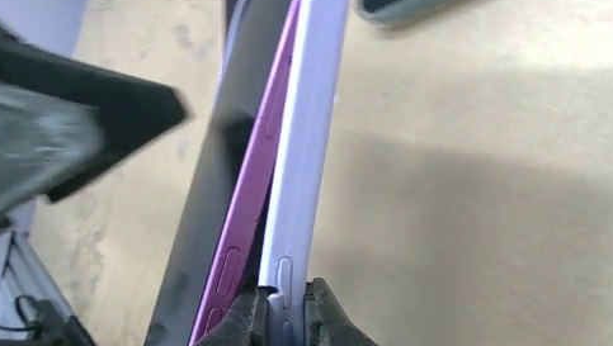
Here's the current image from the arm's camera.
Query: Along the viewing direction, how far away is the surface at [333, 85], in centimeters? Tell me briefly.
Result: Roughly 12.8 cm.
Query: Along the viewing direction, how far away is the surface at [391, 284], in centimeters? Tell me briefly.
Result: Roughly 22.3 cm.
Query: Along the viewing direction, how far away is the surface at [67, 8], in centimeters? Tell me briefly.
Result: Roughly 66.1 cm.
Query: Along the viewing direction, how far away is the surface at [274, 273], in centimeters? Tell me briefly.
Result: Roughly 12.1 cm.
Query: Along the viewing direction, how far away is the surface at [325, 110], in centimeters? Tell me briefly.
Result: Roughly 12.7 cm.
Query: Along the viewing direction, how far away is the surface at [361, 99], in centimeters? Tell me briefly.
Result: Roughly 26.2 cm.
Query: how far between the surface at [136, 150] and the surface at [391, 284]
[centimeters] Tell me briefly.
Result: Around 11.3 cm.
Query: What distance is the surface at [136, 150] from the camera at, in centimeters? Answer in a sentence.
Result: The camera is 20.8 cm from the surface at [136, 150].
